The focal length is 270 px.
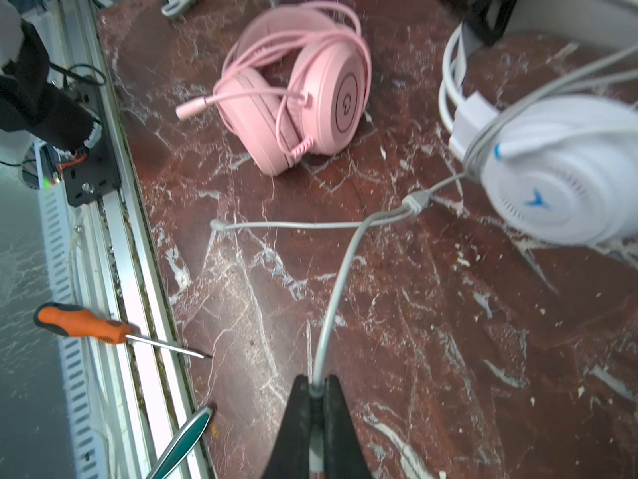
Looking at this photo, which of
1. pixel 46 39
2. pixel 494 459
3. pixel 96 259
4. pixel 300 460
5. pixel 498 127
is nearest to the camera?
pixel 300 460

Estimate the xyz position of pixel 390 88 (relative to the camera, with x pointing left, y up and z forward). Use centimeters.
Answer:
(-9.0, 17.9, 33.8)

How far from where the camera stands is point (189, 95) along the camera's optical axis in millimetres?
380

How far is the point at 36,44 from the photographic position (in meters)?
0.274

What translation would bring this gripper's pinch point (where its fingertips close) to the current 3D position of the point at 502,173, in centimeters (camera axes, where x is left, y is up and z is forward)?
(-13.2, 9.2, 9.7)

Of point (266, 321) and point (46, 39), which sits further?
point (46, 39)

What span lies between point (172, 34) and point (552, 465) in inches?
26.29

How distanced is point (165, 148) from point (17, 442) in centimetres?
35.0

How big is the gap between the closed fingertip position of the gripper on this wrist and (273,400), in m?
0.209

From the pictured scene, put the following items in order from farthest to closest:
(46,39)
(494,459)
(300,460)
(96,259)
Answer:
(46,39) > (96,259) > (494,459) > (300,460)

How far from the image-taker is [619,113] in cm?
14.4

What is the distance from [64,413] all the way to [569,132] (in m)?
0.497

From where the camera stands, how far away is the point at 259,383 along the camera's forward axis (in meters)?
0.278

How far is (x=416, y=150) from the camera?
314 mm

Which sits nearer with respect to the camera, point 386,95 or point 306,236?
point 306,236

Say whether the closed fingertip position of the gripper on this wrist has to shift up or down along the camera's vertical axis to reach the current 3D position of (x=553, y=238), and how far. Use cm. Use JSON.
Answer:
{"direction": "up", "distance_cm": 5.0}

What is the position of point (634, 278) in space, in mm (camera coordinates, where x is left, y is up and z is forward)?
(-292, -33, 256)

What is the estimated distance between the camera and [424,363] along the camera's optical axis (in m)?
0.262

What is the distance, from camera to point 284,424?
73mm

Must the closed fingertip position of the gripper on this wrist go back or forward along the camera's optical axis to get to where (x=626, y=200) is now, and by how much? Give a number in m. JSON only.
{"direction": "forward", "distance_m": 0.053}

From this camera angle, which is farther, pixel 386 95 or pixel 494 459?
pixel 386 95

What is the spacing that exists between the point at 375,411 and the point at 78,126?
1.569 ft

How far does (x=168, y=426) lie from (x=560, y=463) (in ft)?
1.182

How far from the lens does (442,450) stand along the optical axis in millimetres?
245

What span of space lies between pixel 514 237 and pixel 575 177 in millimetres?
136

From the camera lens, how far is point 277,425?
10.51 inches

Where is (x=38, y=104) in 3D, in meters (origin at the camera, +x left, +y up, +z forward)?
(0.316, 0.143, 0.295)
